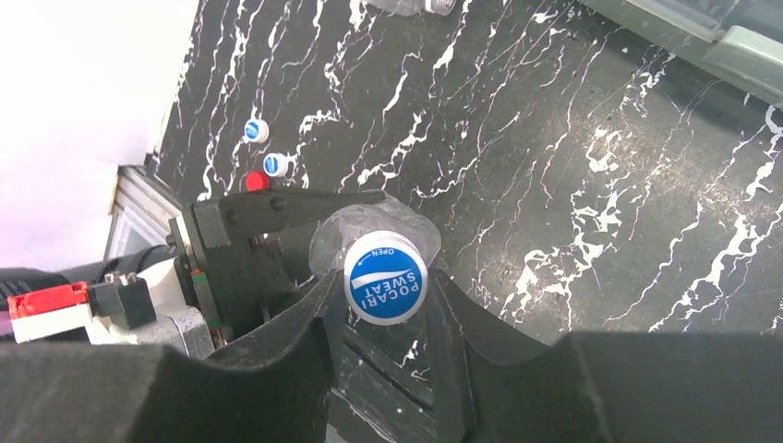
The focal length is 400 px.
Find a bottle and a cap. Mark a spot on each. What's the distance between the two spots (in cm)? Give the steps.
Bottle: pixel (376, 240), depth: about 13.2 cm
Cap: pixel (384, 271), depth: about 13.0 cm
Gap across the image: about 1.0 cm
Depth gap = 13.2 - 13.0 = 0.2 cm
Total distance = sqrt(gap across the image^2 + depth gap^2) = sqrt(1.0^2 + 0.2^2) = 1.0 cm
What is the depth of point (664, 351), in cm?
3.3
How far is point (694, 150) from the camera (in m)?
0.344
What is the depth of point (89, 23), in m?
0.533
